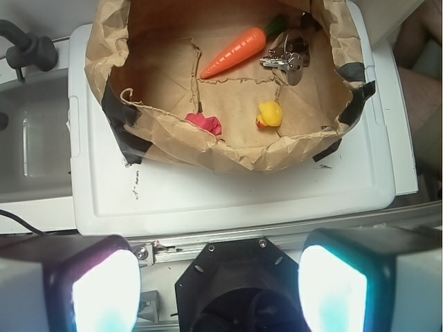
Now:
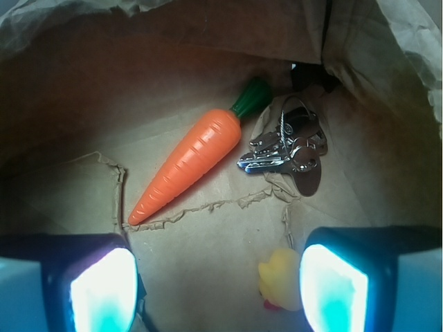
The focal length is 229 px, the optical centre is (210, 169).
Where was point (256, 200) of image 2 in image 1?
[265, 81]
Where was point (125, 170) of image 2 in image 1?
[201, 51]
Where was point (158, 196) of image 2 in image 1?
[218, 65]
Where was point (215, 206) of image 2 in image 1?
[243, 80]
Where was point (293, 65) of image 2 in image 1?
[303, 13]
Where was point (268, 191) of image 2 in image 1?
[272, 78]
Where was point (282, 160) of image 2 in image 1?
[283, 63]
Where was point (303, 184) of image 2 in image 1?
[291, 78]
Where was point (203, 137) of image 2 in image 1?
[247, 40]
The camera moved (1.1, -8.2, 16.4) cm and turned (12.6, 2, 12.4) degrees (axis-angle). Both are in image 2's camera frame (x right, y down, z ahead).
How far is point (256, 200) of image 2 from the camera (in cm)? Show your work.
In image 1: (265, 81)
Lens distortion: small
With the camera's turn undone = (265, 81) rotated by (-12.6, -2, -12.4) degrees = (240, 127)
Disparity in y = 127 - 200 = -73 px
Pixels from centre = 127 - 169 = -42 px
Depth = (focal length * move down - pixels from centre * move ahead) / disparity = (229 * (-8.2) - (-42) * 16.4) / (-73) = (-1877.8 - (-688.8)) / (-73) = -1189 / (-73) = 16.3 cm
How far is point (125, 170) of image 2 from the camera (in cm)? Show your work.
In image 1: (201, 51)
Lens distortion: small
With the camera's turn undone = (201, 51) rotated by (-12.6, -2, -12.4) degrees = (176, 113)
Disparity in y = 113 - 170 = -57 px
Pixels from centre = 113 - 169 = -56 px
Depth = (focal length * move down - pixels from centre * move ahead) / disparity = (229 * (-8.2) - (-56) * 16.4) / (-57) = (-1877.8 - (-918.4)) / (-57) = -959.4 / (-57) = 16.8 cm
